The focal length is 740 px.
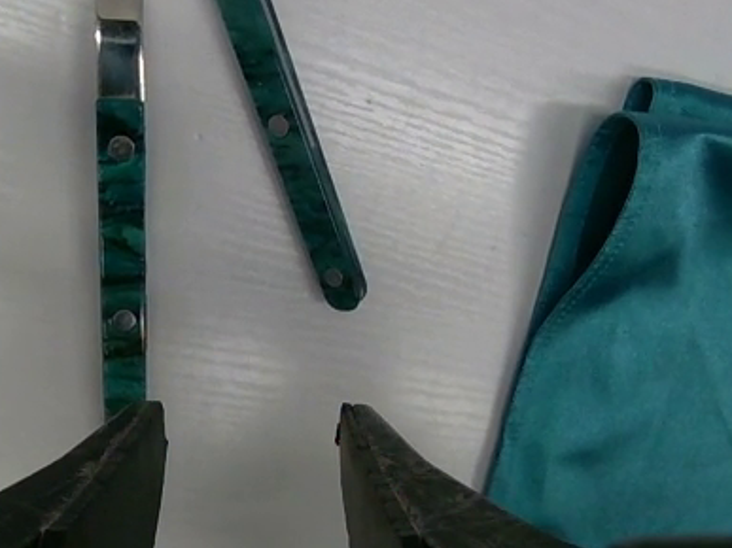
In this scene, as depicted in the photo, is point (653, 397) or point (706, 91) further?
point (653, 397)

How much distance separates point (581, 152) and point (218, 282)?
0.401 feet

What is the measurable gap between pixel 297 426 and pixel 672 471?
0.16 m

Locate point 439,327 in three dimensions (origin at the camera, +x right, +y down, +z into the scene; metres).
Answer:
(0.023, 0.018, 0.244)

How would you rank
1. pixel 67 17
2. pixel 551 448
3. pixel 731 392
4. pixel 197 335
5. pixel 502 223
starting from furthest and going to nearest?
pixel 731 392 > pixel 551 448 > pixel 502 223 > pixel 197 335 > pixel 67 17

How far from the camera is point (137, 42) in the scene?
0.604 ft

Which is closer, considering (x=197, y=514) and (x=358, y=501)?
(x=358, y=501)

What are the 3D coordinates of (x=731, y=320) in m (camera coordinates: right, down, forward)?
(0.133, 0.018, 0.286)

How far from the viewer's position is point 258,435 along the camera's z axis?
23.0 cm

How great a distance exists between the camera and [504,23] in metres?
0.23

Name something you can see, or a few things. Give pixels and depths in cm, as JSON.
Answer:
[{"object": "fork", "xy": [120, 193], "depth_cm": 18.8}]

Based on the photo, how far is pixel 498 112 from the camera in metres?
0.23

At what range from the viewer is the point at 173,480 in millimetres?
223

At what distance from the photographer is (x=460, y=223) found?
237mm

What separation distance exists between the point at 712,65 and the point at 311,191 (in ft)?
0.47

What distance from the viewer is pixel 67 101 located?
186 millimetres

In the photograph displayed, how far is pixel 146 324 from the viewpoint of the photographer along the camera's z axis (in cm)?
20.1

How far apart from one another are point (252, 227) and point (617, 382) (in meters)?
0.15
